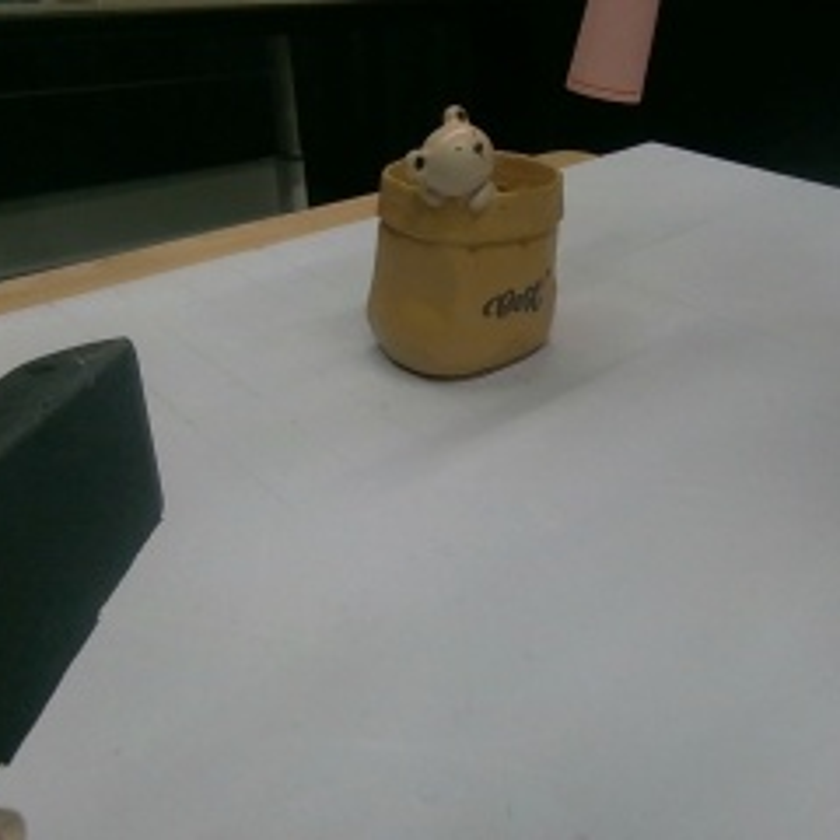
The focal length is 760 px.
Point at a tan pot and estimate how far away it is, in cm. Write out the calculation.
Position in the image: (460, 306)
Endpoints: (375, 258), (553, 271)
Apparent span = sqrt((553 - 375)^2 + (271 - 258)^2) = 178 px
True span: about 7.5 cm
Distance from the camera = focal length * true span / apparent span = 760 * 7.5 / 178 = 32.0 cm
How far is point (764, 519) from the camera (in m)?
0.253
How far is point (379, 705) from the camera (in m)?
0.189
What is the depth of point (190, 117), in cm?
170.8
